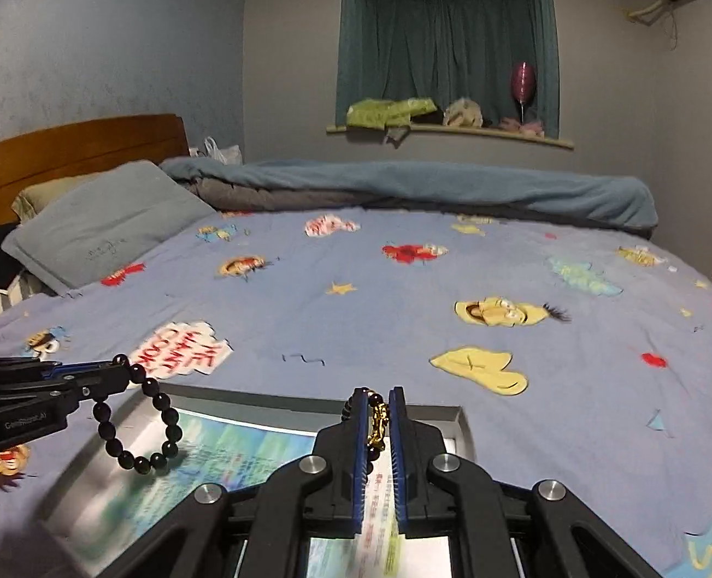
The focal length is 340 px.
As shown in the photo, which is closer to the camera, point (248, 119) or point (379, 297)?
point (379, 297)

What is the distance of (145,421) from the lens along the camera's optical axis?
0.262 metres

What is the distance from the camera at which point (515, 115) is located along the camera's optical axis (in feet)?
7.233

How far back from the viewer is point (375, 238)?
76.7 cm

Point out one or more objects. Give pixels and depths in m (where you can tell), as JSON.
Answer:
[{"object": "tray", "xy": [435, 412], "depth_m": 0.225}, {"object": "black bead bracelet", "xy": [172, 432]}, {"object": "grey pillow", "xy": [99, 228], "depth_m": 0.733}, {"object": "rolled blue duvet", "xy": [435, 183], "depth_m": 1.005}, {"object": "gold charm", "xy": [377, 421]}, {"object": "wooden headboard", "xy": [67, 146]}]

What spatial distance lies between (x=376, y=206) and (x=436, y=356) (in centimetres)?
80.0

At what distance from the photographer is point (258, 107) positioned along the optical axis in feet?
6.968

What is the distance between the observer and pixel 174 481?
20.5cm

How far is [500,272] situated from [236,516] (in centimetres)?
56.8

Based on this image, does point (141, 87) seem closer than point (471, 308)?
No

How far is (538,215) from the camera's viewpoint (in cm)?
89.5

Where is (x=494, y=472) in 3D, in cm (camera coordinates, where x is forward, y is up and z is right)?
(19.6, -12.8, 9.6)

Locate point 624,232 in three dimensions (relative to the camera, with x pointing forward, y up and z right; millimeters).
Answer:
(807, 204, 842)

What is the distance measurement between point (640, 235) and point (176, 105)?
2.225 m

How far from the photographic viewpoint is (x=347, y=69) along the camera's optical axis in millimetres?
1906

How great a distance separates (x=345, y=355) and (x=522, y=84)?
2598 millimetres

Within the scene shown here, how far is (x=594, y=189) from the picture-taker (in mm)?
828
